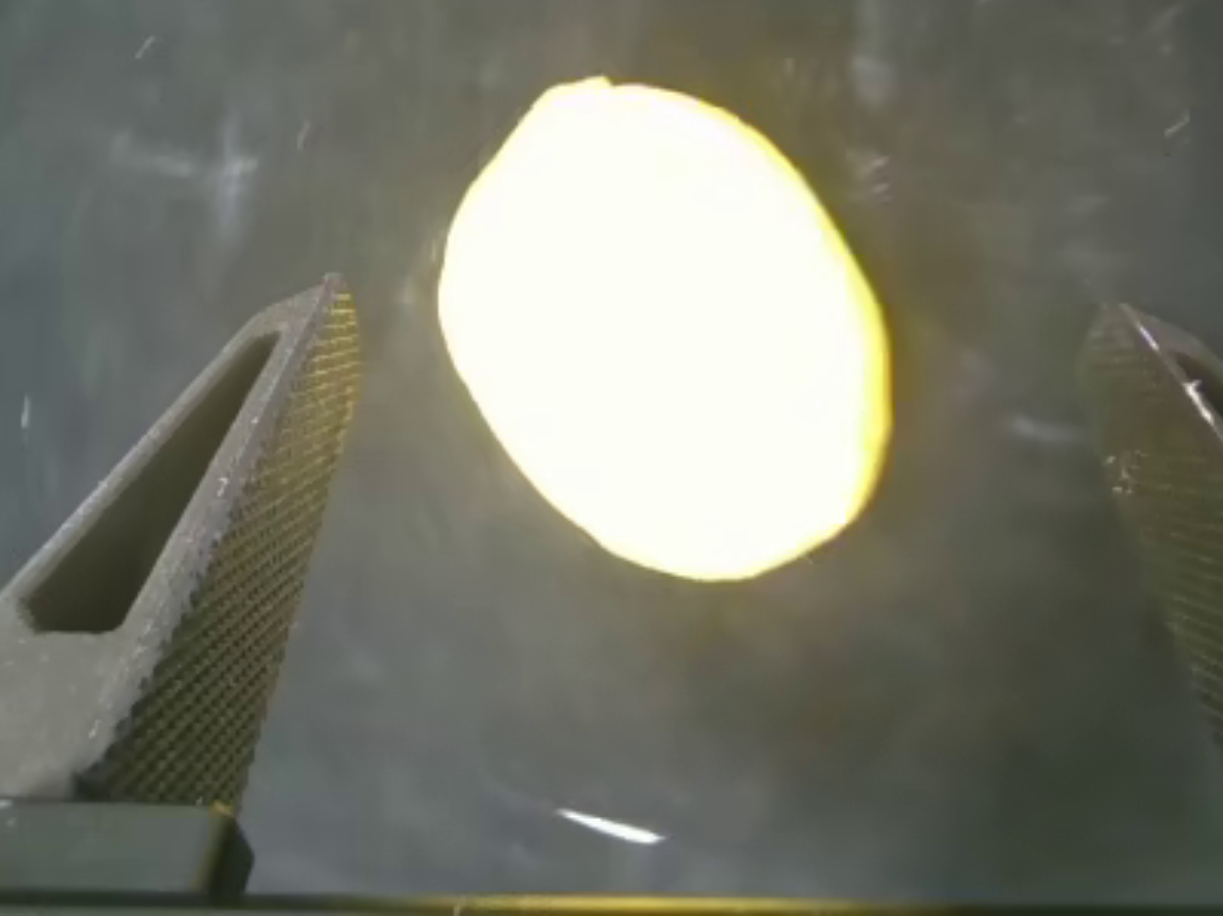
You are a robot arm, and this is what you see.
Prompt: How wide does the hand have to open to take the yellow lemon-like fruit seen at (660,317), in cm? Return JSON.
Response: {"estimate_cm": 5.9}

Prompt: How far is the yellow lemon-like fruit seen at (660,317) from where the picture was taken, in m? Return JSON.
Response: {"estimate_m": 0.140}

